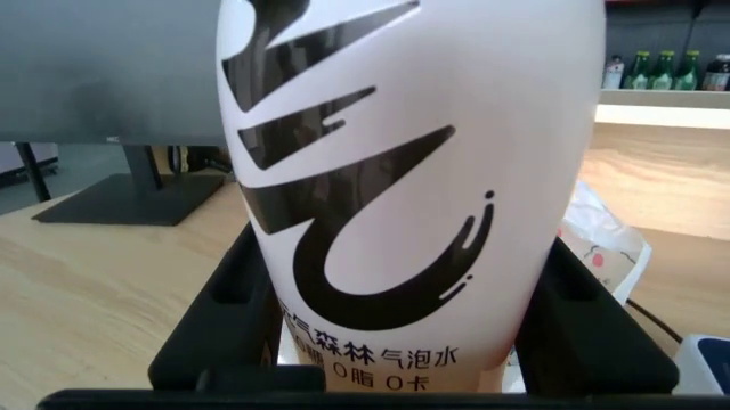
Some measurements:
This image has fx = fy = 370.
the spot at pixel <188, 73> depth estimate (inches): 21.9
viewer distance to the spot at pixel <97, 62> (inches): 22.6
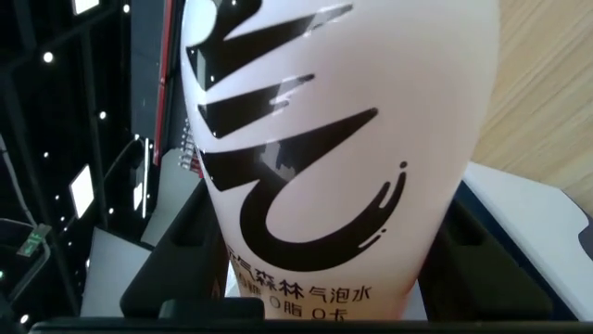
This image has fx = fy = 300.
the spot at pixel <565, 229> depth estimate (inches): 4.3
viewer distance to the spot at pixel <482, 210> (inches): 4.7
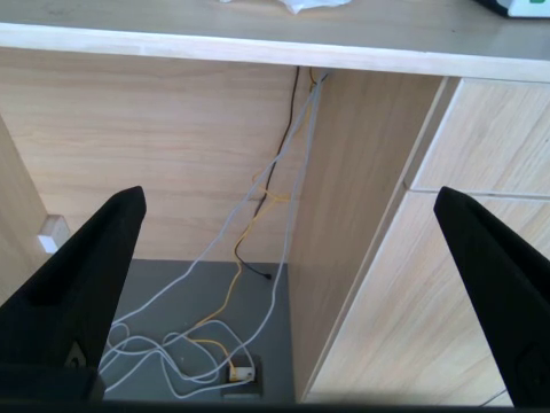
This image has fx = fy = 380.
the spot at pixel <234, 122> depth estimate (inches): 35.5
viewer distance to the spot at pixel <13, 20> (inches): 11.2
